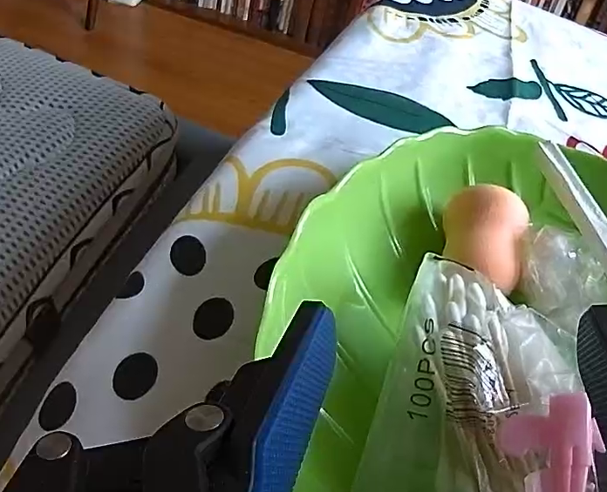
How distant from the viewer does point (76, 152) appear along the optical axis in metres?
0.709

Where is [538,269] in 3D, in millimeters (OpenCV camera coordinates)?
(94, 11, 203)

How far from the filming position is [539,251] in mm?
205

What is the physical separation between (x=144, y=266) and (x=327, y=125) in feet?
0.440

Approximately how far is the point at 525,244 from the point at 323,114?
0.482 feet

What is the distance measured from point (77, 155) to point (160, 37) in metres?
1.162

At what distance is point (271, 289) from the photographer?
0.551 ft

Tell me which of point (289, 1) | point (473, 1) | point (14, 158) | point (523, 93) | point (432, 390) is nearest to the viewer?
point (432, 390)

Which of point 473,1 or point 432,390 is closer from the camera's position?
point 432,390

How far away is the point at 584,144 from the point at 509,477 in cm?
26.4

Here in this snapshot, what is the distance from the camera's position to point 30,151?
0.695 metres

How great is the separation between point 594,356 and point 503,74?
32.2cm

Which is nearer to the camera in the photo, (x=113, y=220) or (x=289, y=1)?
(x=113, y=220)

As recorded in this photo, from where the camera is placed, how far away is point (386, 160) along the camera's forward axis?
22.0 cm

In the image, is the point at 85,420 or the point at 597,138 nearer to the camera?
the point at 85,420

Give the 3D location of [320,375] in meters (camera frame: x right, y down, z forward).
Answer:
(0.003, 0.028, 0.115)

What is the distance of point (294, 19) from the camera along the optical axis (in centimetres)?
172.0

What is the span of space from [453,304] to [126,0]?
2007 millimetres

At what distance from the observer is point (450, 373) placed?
0.153 m

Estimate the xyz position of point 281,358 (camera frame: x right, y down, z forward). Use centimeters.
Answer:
(-0.5, 2.2, 10.4)

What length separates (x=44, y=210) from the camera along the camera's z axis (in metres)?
0.636

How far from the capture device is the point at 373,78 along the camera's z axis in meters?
0.338

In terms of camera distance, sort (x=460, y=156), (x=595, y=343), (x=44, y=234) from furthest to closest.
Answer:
(x=44, y=234) > (x=460, y=156) > (x=595, y=343)
